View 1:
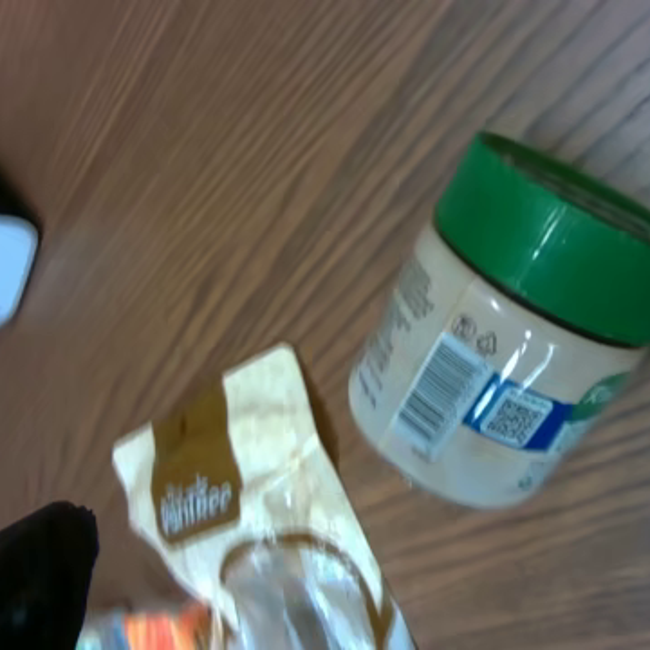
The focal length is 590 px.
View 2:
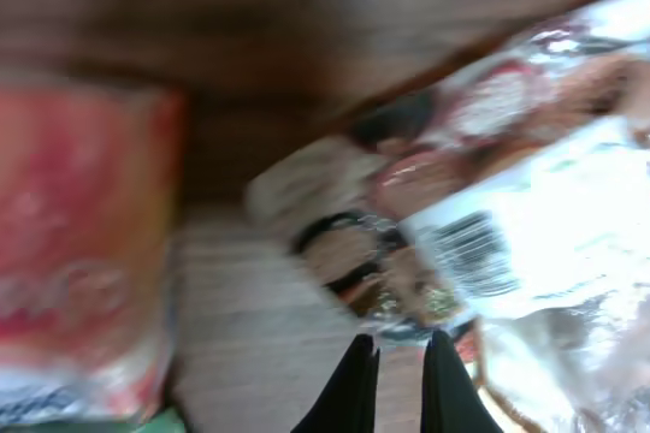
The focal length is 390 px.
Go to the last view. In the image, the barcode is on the right.
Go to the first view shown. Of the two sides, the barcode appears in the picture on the right.
